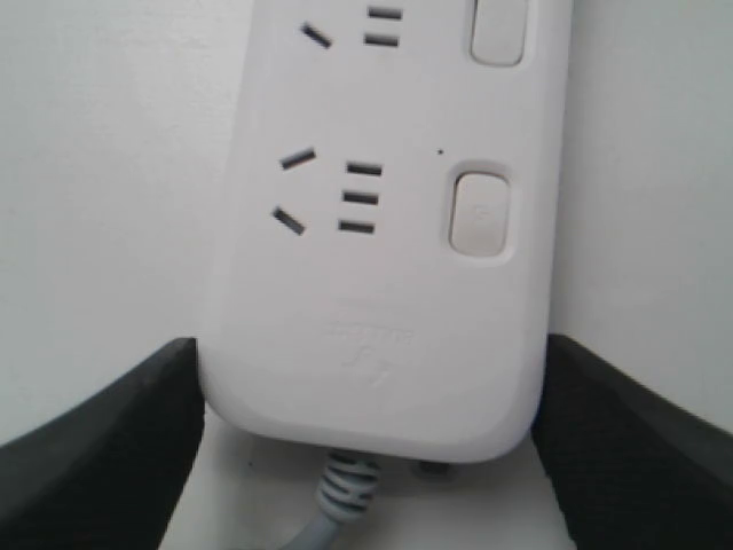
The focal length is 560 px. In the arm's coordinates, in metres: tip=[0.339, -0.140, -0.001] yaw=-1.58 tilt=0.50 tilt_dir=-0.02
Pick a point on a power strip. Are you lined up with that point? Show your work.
Power strip: at (378, 321)
Going straight down, the gripper lands at: (372, 399)
Gap right in the image ≈ 0.001 m
Gap up in the image ≈ 0.016 m
Image right, in the arm's axes = (cos(yaw), sin(yaw)) = (cos(-1.58), sin(-1.58)) = (-0.009, -1.000)
Image up, in the arm's axes = (-sin(yaw), cos(yaw)) = (1.000, -0.009)
Move = gap right * image right + gap up * image up = 0.001 * (-0.009, -1.000) + 0.016 * (1.000, -0.009) = (0.016, -0.001) m
New position = tip + move = (0.339, -0.140) + (0.016, -0.001) = (0.355, -0.141) m
Distance to move = sqrt(0.016^2 + (-0.001)^2) = 0.016 m
Lined up (within 0.02 m)? 0.016 < 0.02, so yes
